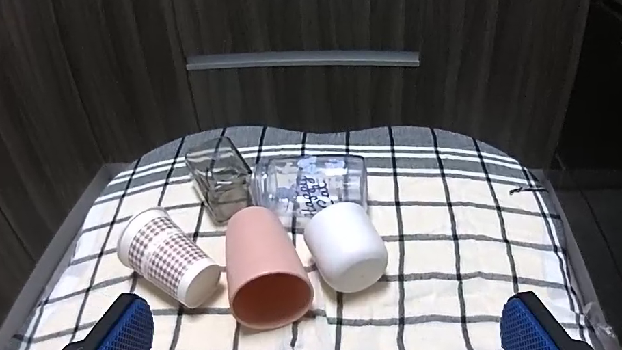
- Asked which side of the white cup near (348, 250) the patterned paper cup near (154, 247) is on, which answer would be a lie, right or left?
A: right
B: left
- A
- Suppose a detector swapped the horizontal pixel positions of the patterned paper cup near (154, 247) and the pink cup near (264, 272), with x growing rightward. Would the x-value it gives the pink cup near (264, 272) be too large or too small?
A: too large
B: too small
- B
